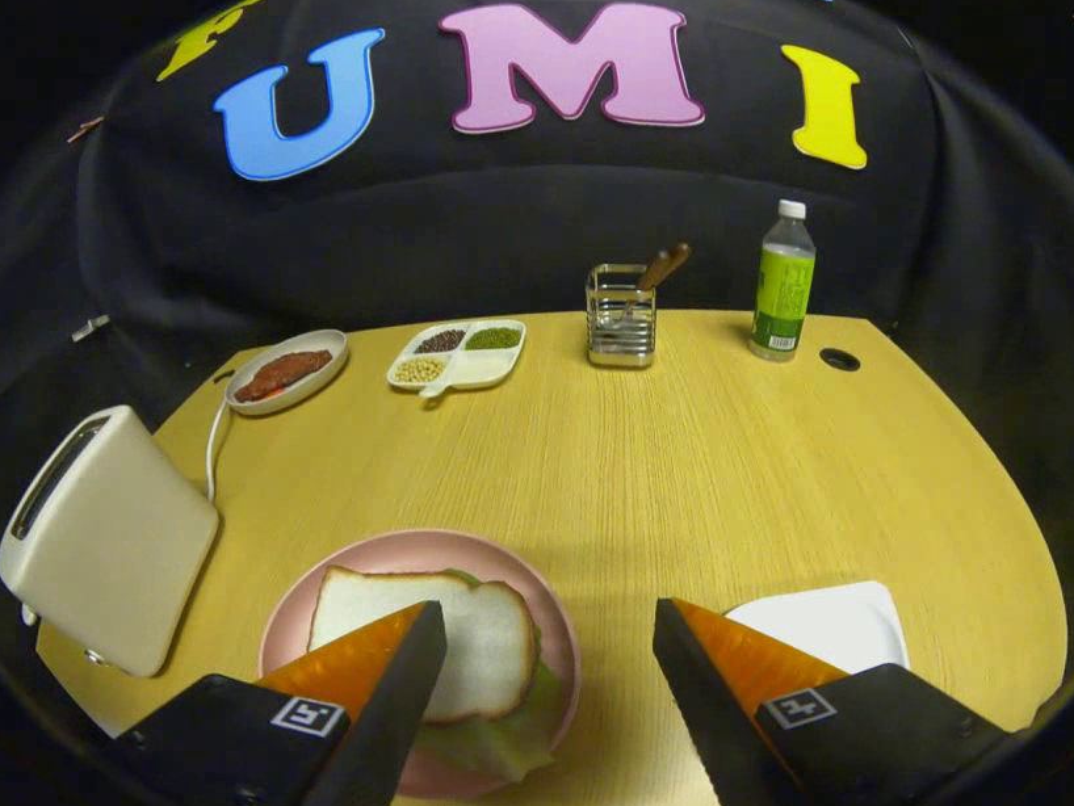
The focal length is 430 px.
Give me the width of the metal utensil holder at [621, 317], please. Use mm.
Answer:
76 mm
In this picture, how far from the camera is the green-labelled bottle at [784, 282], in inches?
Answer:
15.2 in
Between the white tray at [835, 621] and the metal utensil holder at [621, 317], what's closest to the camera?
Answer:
The white tray
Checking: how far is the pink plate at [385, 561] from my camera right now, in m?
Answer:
0.266 m
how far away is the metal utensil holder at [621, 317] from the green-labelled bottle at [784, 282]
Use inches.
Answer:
7.4 in
